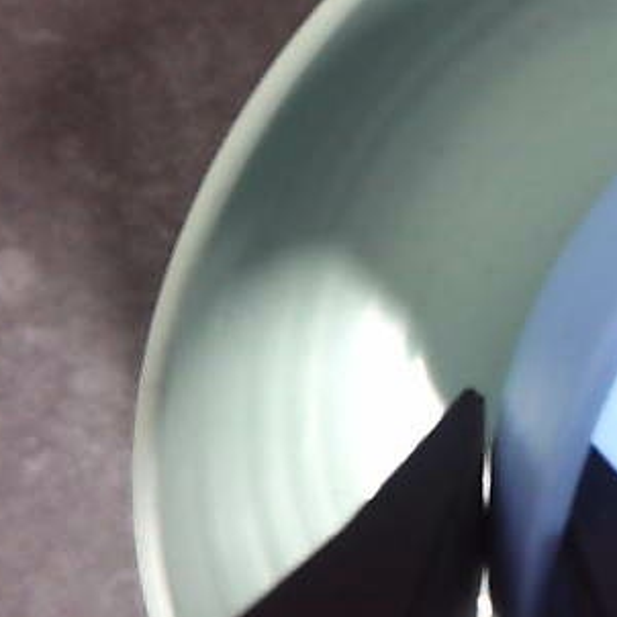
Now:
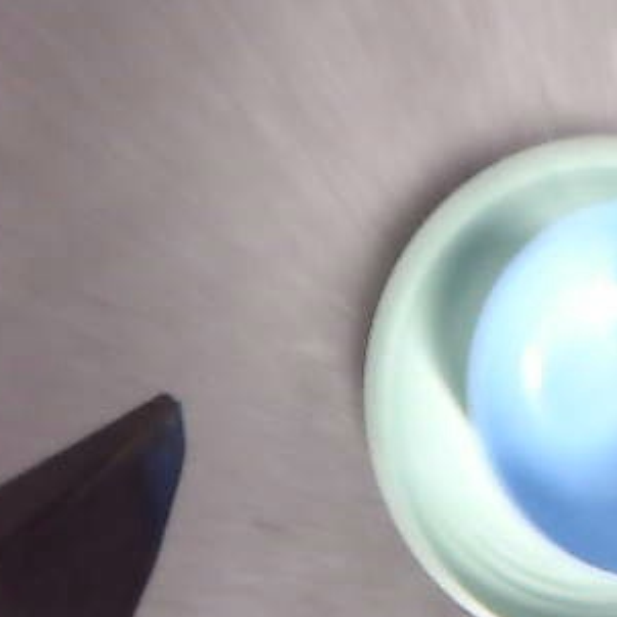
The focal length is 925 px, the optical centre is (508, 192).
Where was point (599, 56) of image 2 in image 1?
out of view
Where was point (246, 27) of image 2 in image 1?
out of view
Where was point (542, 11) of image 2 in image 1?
out of view
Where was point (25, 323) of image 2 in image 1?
out of view
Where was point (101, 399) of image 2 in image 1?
out of view
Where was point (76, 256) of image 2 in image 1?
out of view
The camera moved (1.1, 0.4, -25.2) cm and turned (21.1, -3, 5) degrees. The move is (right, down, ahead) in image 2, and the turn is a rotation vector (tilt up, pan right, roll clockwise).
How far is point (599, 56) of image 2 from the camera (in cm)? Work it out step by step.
Match in image 1: out of view, so can't triangulate
Depth ~ 42.1 cm
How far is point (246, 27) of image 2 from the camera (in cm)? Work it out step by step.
Match in image 1: out of view, so can't triangulate
Depth ~ 38.8 cm
